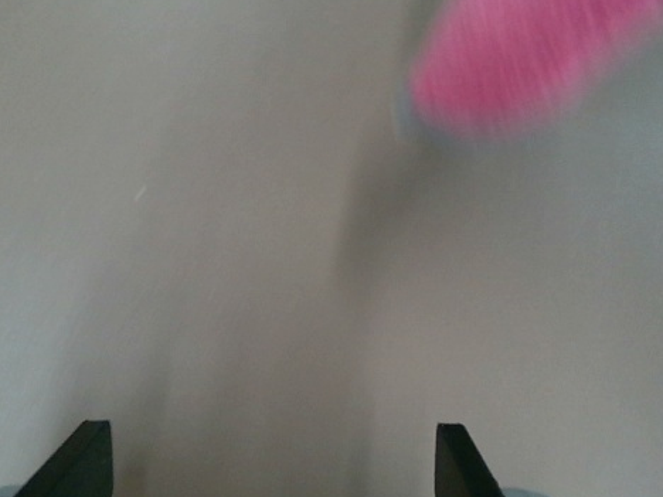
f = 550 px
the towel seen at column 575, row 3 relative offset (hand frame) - right: 10.1 cm / up: 13.7 cm / forward: 3.4 cm
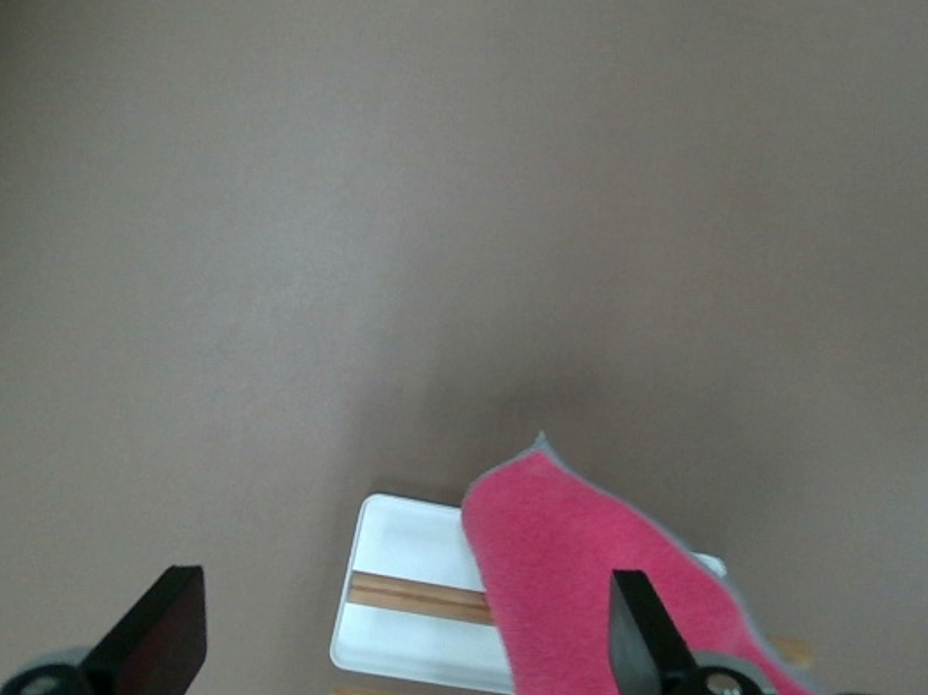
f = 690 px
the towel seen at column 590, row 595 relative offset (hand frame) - right: 6.9 cm / down: 6.8 cm / forward: 12.6 cm
